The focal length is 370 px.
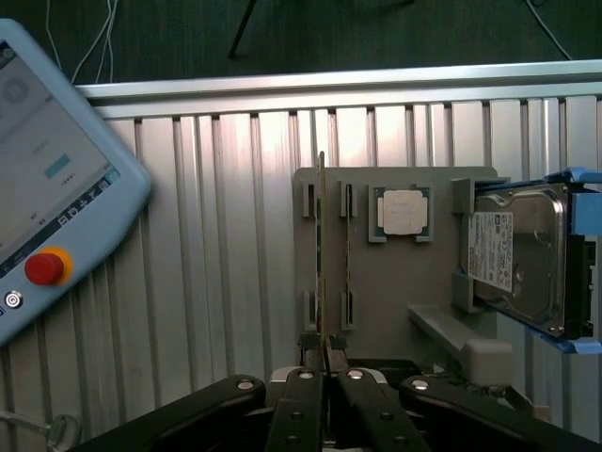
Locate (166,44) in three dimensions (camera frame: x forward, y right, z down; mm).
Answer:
(1203, -439, -609)

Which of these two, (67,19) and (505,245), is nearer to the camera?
(505,245)

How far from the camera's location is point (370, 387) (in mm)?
100

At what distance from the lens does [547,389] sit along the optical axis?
0.393m

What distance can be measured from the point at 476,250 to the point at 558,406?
0.703 ft

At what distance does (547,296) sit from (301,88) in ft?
0.928

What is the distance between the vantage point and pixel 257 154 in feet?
1.262

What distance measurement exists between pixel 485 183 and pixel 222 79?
0.275 m

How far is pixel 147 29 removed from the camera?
120.6 cm

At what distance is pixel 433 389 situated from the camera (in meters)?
0.098

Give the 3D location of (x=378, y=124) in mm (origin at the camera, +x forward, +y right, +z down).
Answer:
(380, 81, -109)

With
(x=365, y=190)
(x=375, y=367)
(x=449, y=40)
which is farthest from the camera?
(x=449, y=40)

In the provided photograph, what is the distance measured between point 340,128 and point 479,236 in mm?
169

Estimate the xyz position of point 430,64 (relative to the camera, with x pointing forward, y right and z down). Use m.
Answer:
(1.188, 0.421, -0.537)

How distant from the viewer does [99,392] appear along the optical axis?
0.390 m

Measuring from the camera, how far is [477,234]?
333 mm

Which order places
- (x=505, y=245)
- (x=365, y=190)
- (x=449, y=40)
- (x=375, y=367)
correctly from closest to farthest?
1. (x=505, y=245)
2. (x=375, y=367)
3. (x=365, y=190)
4. (x=449, y=40)

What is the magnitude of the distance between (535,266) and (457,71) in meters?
0.226

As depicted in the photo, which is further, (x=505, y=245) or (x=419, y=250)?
(x=419, y=250)

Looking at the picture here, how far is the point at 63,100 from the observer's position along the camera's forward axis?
348 mm

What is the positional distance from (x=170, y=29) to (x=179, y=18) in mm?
46

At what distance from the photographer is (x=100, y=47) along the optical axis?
1.214 m

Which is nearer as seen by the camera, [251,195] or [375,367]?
[375,367]
